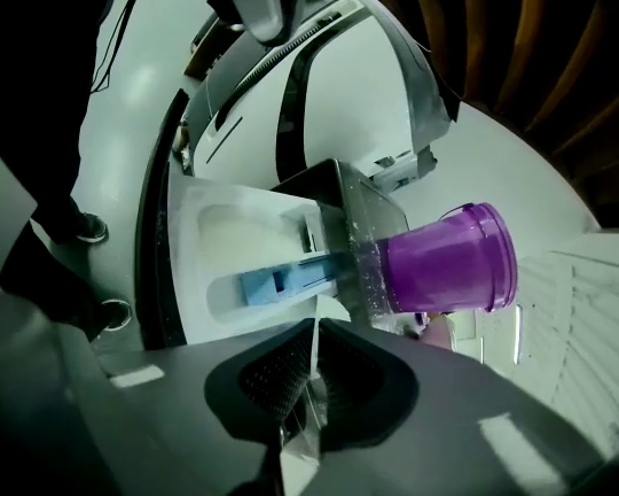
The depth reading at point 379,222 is 9.9 inches.
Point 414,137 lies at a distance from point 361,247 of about 15.4 inches.
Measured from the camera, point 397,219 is 15.4 inches away.
